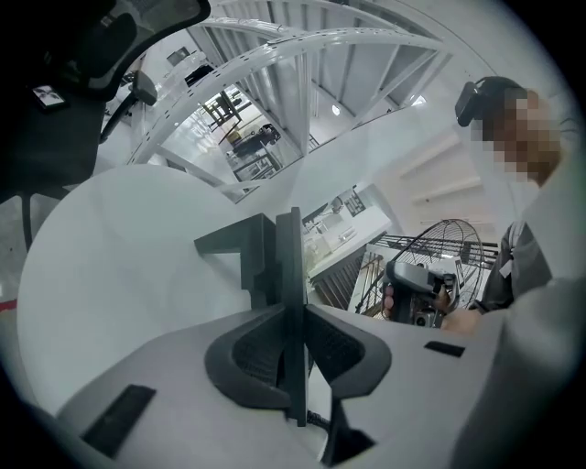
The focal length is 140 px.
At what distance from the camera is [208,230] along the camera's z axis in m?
0.19

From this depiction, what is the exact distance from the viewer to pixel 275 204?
610mm

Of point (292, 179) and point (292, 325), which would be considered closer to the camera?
point (292, 325)

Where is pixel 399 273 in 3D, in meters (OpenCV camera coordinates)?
(0.146, 0.053, 0.159)

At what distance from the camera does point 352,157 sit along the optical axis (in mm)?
574

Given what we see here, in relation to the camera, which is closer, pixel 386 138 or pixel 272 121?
pixel 386 138

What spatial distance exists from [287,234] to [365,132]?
0.78 metres

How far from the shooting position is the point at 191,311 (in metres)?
0.10

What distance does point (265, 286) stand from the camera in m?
0.12

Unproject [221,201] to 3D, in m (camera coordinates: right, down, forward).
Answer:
(-0.162, -0.076, 0.287)

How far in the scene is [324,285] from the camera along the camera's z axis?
278.4cm

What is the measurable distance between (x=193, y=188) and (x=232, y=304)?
205mm

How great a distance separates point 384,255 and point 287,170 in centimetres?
484.6

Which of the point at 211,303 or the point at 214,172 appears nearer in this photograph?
the point at 211,303

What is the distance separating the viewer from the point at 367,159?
571 millimetres

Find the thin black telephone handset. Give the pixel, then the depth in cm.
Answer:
(290, 253), 10.8 cm

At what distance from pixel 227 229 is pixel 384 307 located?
9.85 inches

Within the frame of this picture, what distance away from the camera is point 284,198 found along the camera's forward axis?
0.61m
